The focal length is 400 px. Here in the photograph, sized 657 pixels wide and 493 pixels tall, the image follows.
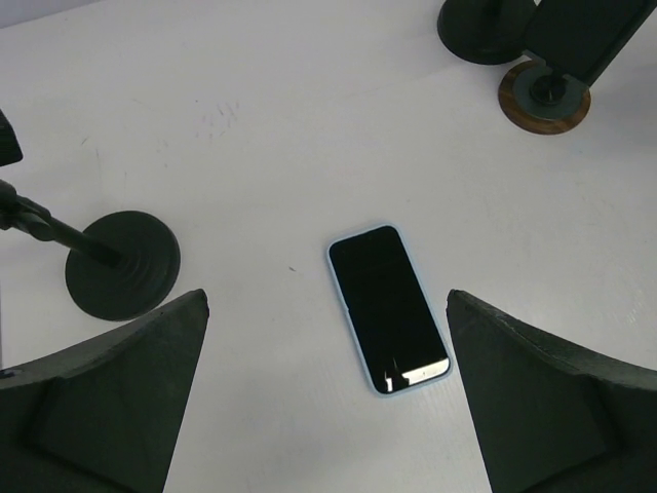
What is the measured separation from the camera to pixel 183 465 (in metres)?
0.34

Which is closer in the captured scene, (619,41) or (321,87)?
(619,41)

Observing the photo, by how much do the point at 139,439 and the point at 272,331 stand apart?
0.28 m

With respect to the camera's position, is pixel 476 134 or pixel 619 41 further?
pixel 476 134

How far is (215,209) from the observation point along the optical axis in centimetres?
41.4

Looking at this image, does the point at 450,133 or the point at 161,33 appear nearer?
the point at 450,133

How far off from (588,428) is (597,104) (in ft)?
1.53

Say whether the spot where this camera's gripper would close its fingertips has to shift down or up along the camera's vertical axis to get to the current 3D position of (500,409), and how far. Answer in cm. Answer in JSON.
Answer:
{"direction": "down", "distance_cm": 2.3}

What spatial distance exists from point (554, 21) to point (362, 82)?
0.622 ft

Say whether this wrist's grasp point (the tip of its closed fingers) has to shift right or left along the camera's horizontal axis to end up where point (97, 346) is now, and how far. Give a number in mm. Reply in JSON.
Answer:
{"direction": "left", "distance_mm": 52}

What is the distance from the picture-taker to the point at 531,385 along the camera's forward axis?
8.7 centimetres

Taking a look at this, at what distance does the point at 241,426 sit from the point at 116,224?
232 millimetres

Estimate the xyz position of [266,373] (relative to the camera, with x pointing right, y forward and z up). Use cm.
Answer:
(-5.8, 36.2, -10.8)

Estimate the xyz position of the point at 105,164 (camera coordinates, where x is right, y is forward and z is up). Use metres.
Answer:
(-0.249, 0.440, 0.097)

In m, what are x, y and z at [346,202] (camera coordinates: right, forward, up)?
(0.016, 0.406, 0.050)

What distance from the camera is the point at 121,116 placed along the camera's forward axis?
459 mm

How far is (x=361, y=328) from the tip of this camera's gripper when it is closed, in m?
0.22

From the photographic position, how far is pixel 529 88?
16.55 inches

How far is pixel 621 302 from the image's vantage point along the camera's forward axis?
0.36 metres

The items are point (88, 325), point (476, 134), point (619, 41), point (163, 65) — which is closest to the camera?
point (619, 41)

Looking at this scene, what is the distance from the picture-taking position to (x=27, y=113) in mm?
470

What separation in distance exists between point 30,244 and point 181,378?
40.0cm

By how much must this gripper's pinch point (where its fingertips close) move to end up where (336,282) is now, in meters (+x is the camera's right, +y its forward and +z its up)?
(0.007, 0.227, -0.011)

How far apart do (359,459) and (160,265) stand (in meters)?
0.25

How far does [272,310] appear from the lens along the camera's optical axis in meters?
0.38

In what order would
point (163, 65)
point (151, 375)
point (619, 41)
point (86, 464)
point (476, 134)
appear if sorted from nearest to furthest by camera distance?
point (86, 464), point (151, 375), point (619, 41), point (476, 134), point (163, 65)

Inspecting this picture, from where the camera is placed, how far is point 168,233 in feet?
1.32
